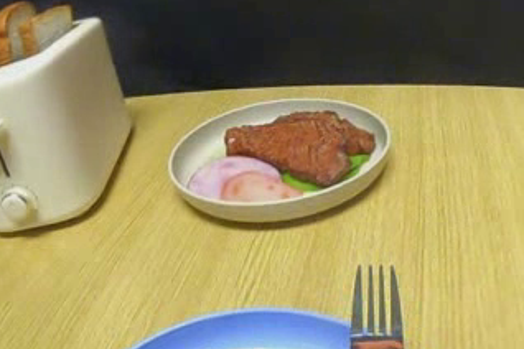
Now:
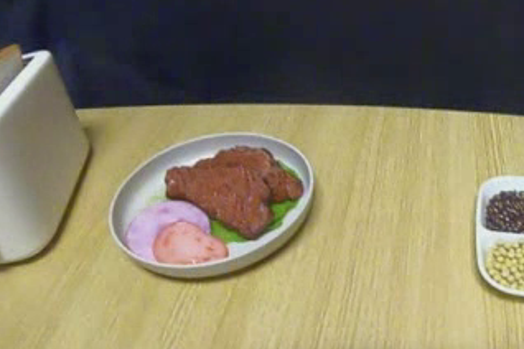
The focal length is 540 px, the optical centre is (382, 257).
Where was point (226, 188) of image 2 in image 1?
[296, 140]
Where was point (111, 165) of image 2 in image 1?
[158, 136]
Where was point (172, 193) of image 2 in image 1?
[234, 150]
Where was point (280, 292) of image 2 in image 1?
[369, 232]
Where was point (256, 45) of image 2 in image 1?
[296, 33]
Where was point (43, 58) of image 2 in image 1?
[93, 22]
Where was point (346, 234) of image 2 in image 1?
[426, 181]
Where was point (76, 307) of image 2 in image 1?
[130, 260]
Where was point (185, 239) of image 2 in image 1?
[256, 187]
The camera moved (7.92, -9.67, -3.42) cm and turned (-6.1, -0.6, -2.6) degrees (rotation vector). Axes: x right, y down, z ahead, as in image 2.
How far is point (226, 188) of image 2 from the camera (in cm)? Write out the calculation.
In image 1: (296, 140)
Lens distortion: too large to triangulate
Depth ≈ 48.3 cm
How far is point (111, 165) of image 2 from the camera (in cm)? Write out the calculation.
In image 1: (158, 136)
Lens distortion: too large to triangulate
Depth ≈ 56.9 cm
